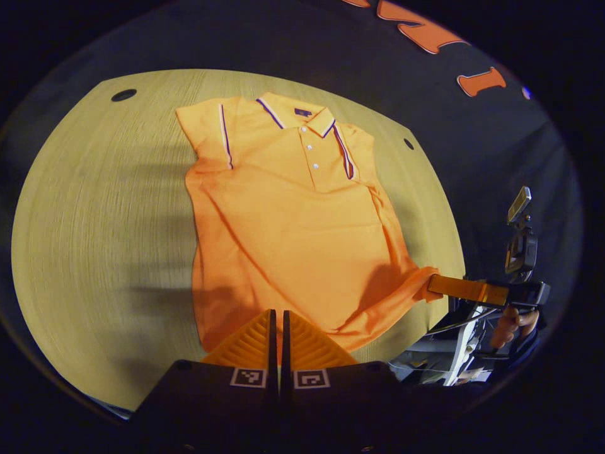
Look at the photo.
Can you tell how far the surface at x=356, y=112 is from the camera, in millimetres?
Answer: 492 mm
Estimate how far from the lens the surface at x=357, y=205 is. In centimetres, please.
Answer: 33 cm
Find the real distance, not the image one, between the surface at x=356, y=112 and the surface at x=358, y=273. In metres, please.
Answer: 0.51 m
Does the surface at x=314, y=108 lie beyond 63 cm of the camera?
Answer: No
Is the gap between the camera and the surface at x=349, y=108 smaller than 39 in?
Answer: Yes
